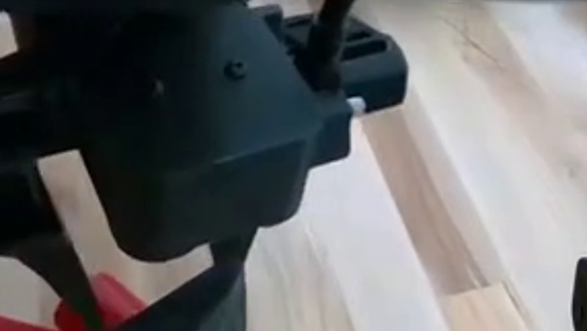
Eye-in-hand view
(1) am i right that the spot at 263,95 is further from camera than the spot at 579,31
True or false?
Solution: False.
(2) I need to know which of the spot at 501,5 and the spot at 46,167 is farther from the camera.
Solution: Of the spot at 501,5 and the spot at 46,167, the more distant from the viewpoint is the spot at 501,5.
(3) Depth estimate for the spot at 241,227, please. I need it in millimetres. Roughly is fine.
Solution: Measured from the camera, the spot at 241,227 is 161 millimeters away.
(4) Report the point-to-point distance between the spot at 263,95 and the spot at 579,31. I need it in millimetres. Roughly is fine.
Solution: The distance separating the spot at 263,95 and the spot at 579,31 is roughly 393 millimeters.
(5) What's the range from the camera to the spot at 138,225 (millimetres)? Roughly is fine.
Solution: The camera is separated from the spot at 138,225 by 151 millimeters.
